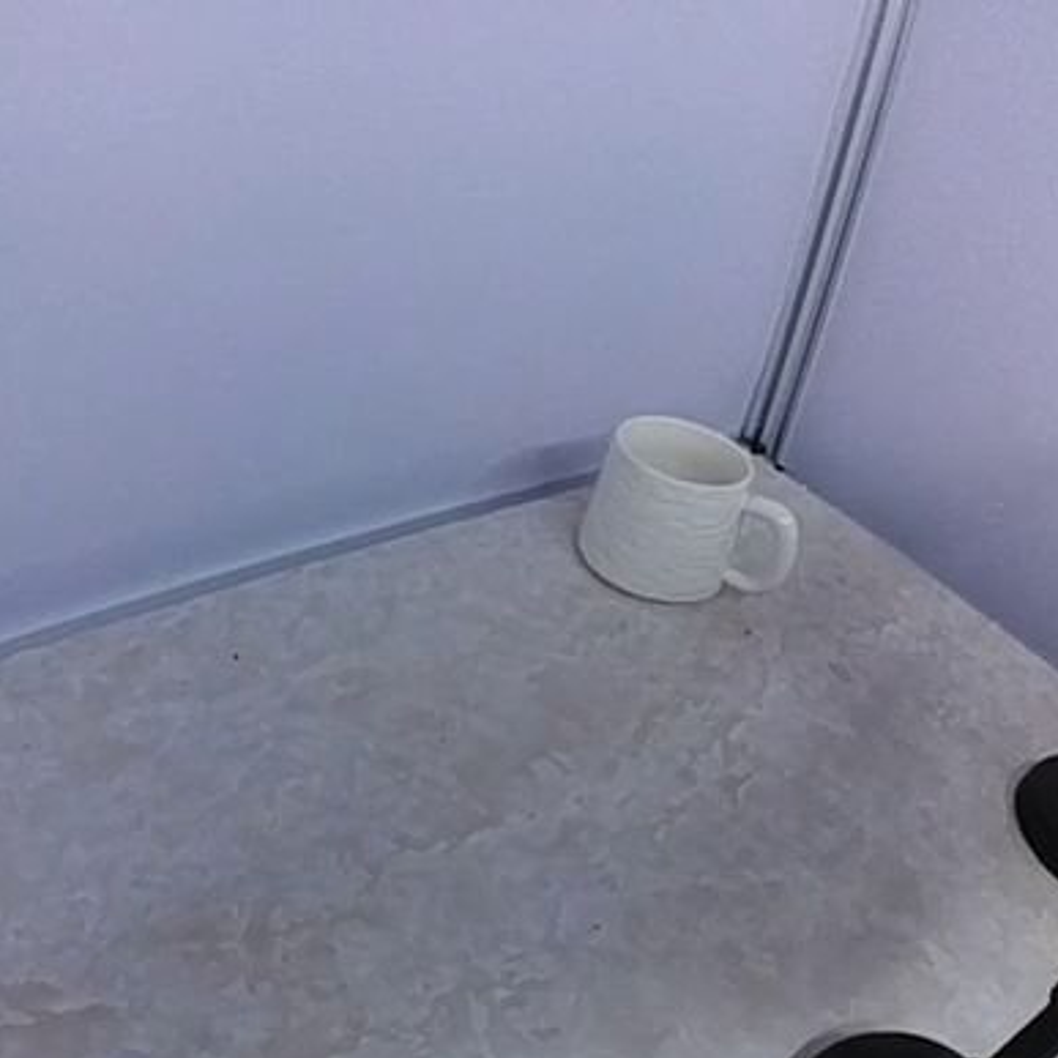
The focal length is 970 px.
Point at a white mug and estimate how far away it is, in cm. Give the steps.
Position in the image: (673, 498)
Edges: (598, 485), (793, 555)
Span in the image = √((793 - 598)² + (555 - 485)²) = 207 px
Actual span ≈ 12.8 cm
Depth = focal length · actual span / span in the image = 970 · 12.8 / 207 = 60.0 cm
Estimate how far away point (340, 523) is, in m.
0.615
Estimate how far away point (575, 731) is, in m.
0.500
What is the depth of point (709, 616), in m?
0.599
